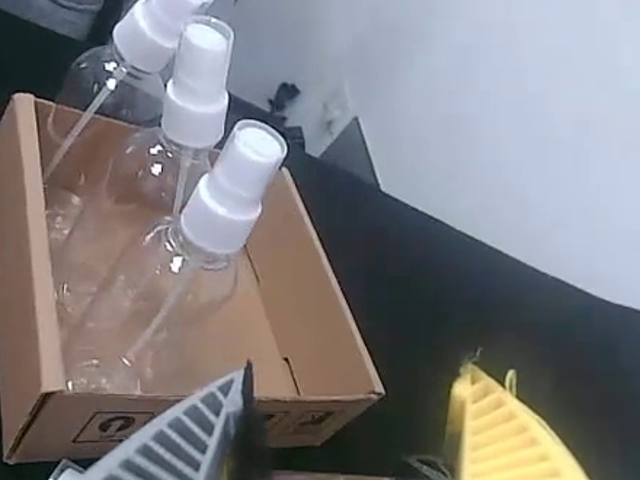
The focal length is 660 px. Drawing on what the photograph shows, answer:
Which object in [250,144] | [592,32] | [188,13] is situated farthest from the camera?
[592,32]

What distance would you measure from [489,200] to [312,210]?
25.82 inches

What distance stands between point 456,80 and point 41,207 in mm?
1000

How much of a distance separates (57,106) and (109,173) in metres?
0.039

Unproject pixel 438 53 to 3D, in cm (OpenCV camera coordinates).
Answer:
(21.4, -33.7, 120.9)

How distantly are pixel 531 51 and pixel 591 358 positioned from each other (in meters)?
0.610

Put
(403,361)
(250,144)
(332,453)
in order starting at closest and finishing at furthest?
(250,144)
(332,453)
(403,361)

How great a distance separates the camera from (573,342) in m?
0.594

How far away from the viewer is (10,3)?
2.079 ft

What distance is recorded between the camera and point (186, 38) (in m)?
0.237

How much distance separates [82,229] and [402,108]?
0.996 metres

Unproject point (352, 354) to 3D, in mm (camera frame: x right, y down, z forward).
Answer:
(17, 59, 335)

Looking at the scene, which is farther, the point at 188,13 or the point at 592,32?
the point at 592,32

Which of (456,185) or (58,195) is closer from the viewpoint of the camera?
(58,195)

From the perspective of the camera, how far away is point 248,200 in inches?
8.64

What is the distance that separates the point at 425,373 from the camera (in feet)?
1.386

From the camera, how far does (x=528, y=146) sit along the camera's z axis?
3.346 ft

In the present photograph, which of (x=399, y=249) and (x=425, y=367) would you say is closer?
(x=425, y=367)

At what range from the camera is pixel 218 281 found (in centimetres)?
24.5

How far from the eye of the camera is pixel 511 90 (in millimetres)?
1066

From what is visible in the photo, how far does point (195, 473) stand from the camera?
97 mm

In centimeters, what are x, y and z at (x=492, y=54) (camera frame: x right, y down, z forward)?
(28.5, -30.6, 110.8)

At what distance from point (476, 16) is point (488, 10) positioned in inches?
0.99
